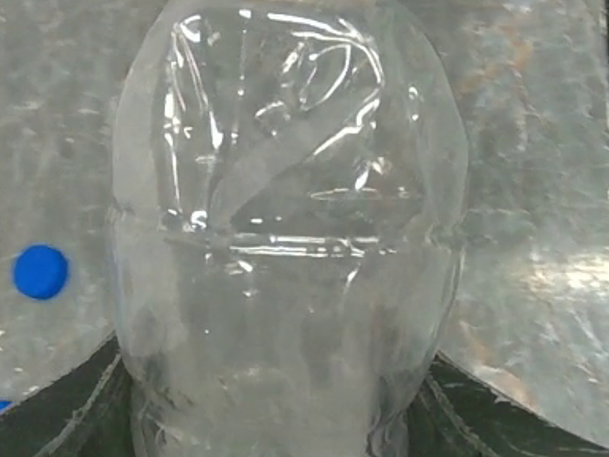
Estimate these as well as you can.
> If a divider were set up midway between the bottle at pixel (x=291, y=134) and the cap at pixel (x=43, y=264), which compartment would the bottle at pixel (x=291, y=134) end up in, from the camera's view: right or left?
Right.
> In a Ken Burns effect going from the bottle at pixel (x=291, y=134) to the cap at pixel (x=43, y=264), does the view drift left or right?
Left.
